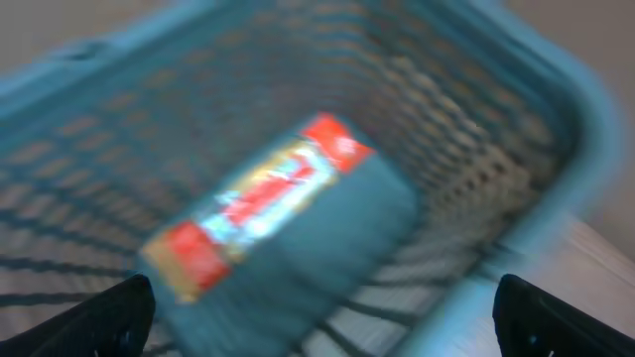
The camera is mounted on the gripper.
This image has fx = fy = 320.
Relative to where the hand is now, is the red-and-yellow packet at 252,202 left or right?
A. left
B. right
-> A
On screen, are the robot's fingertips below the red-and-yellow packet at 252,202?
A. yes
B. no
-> A
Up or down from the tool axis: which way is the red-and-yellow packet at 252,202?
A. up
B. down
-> B
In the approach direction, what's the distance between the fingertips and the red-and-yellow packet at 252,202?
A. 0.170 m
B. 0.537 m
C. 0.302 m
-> C
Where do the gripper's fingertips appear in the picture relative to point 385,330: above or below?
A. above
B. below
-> A
